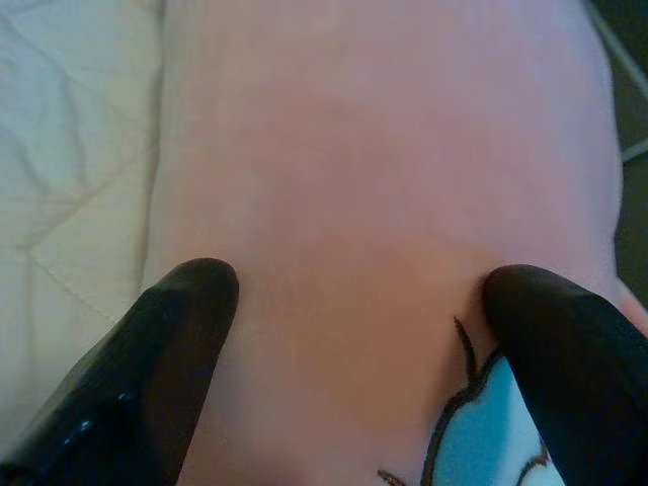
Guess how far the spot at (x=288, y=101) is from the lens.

around 0.121 m

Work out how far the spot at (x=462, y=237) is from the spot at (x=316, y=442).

around 0.063 m

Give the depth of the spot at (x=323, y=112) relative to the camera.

around 0.118 m

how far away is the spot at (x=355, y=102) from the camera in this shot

around 0.119 m

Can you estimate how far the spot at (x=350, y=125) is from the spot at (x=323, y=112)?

around 0.009 m

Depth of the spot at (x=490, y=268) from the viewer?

around 0.105 m

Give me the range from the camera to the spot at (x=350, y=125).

around 0.117 m

